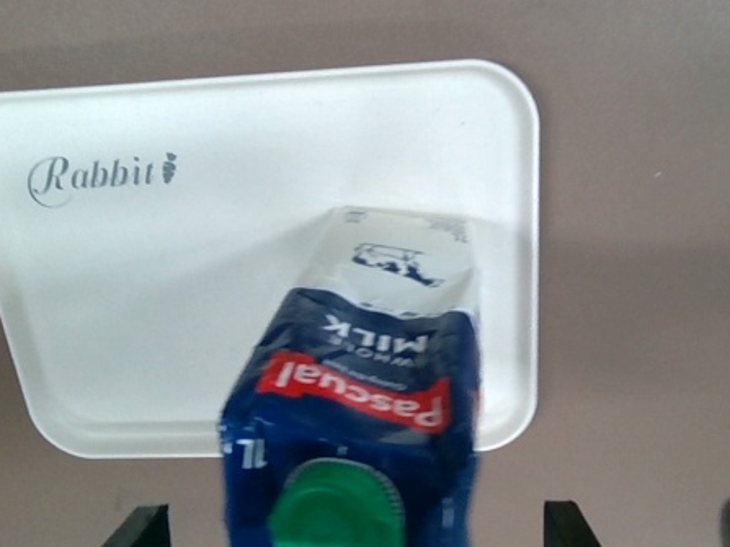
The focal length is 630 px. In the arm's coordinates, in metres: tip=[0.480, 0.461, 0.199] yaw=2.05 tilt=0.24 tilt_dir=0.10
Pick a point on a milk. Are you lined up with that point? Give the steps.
Milk: pixel (348, 495)
Going straight down, the gripper lands at: (357, 513)
Offset right in the picture ≈ -0.002 m
Offset up in the picture ≈ 0.010 m
Picture right, in the arm's axes = (cos(yaw), sin(yaw)) = (cos(2.05), sin(2.05)) = (-0.461, 0.887)
Picture up, in the arm's axes = (-sin(yaw), cos(yaw)) = (-0.887, -0.461)
Move = offset right * picture right + offset up * picture up = -0.002 * (-0.461, 0.887) + 0.010 * (-0.887, -0.461) = (-0.008, -0.006) m
New position = tip + move = (0.480, 0.461) + (-0.008, -0.006) = (0.472, 0.455) m
Length of the move = sqrt((-0.008)^2 + (-0.006)^2) = 0.010 m
Lined up (within 0.02 m)? 0.010 < 0.02, so yes
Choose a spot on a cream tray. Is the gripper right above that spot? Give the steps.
Cream tray: pixel (120, 283)
Going straight down, the gripper lands at: (357, 513)
Offset right in the picture ≈ -0.161 m
Offset up in the picture ≈ -0.004 m
Picture right, in the arm's axes = (cos(yaw), sin(yaw)) = (cos(2.05), sin(2.05)) = (-0.461, 0.887)
Picture up, in the arm's axes = (-sin(yaw), cos(yaw)) = (-0.887, -0.461)
Move = offset right * picture right + offset up * picture up = -0.161 * (-0.461, 0.887) + (-0.004) * (-0.887, -0.461) = (0.078, -0.141) m
New position = tip + move = (0.480, 0.461) + (0.078, -0.141) = (0.558, 0.320) m
Length of the move = sqrt(0.078^2 + (-0.141)^2) = 0.161 m
Lined up (within 0.02 m)? 0.161 >= 0.02, so no
